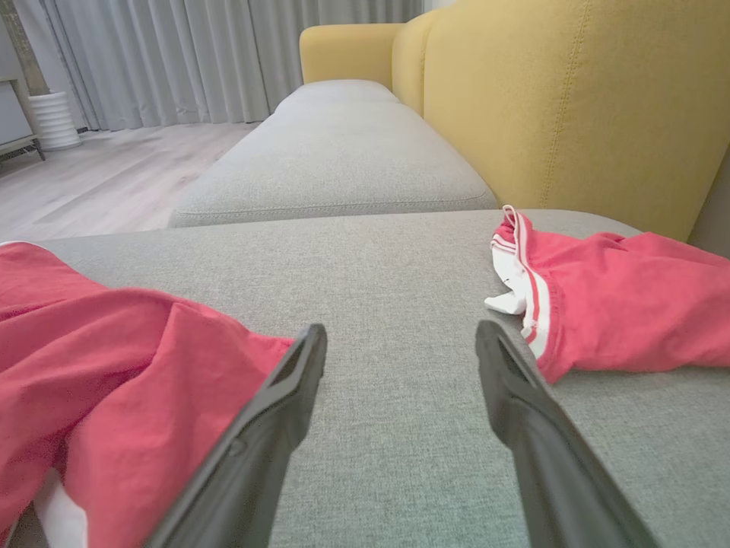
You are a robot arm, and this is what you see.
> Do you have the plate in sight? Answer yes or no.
No.
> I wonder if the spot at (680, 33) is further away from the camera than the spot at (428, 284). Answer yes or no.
Yes.
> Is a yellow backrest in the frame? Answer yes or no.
Yes.
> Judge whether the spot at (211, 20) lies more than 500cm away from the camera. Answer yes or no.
No.
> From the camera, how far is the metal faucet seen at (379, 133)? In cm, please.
There isn't a metal faucet in this view.
